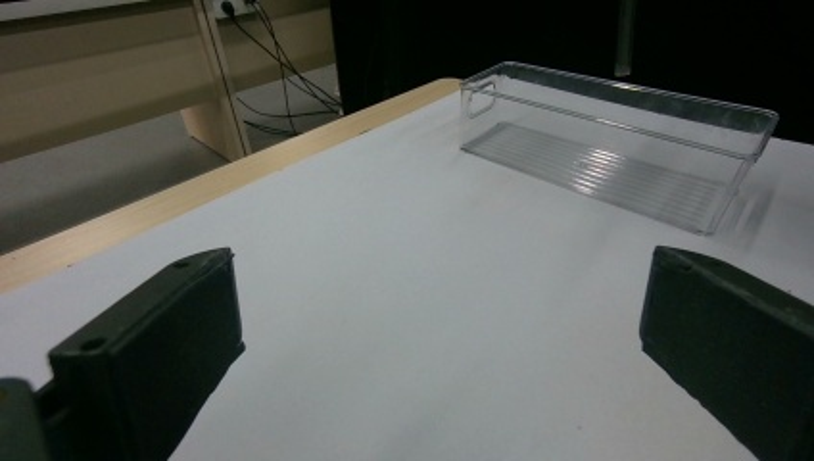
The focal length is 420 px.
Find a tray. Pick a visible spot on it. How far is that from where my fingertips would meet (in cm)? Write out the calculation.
Where the fingertips would meet: at (442, 258), depth ≈ 11.4 cm
Tray: at (615, 145), depth ≈ 35.7 cm
Forward = object depth − fingertip depth = 35.7 − 11.4 = 24.3 cm
Right of the fingertips ≈ 16.9 cm
Down from the fingertips ≈ -8.2 cm
Straight-line distance = √(forward² + right² + down²) = √(24.3² + 16.9² + (-8.2)²) = 30.7 cm
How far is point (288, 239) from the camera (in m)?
0.348
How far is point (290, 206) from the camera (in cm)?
38.6
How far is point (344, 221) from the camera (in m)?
0.366
